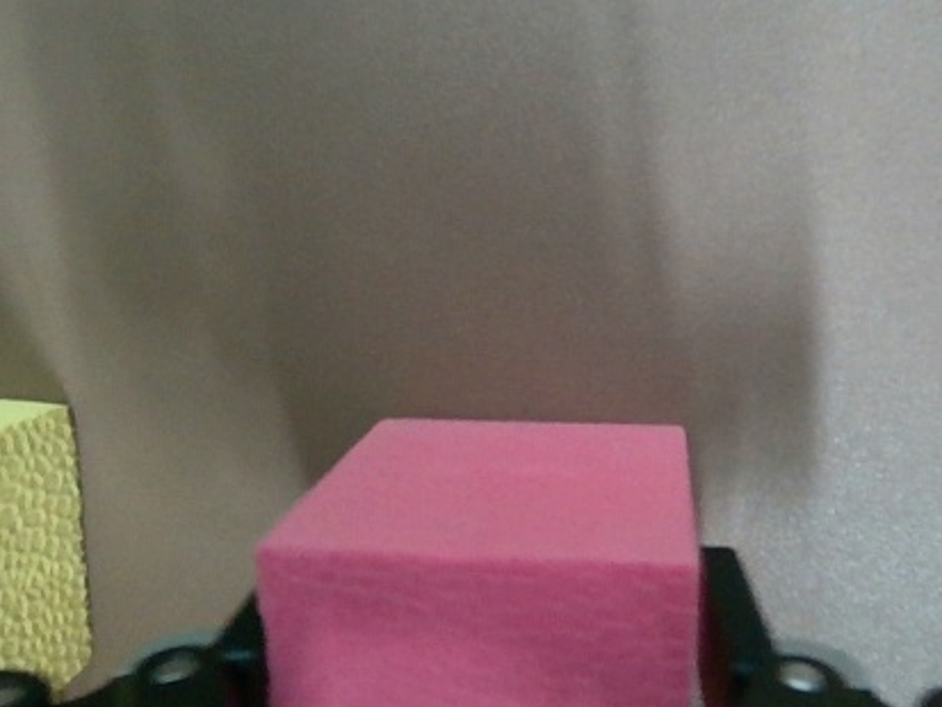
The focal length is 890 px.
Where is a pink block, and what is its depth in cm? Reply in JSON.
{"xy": [477, 594], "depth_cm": 11.2}
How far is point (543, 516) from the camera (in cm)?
12.5
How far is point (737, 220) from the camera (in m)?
0.164
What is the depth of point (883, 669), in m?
0.170
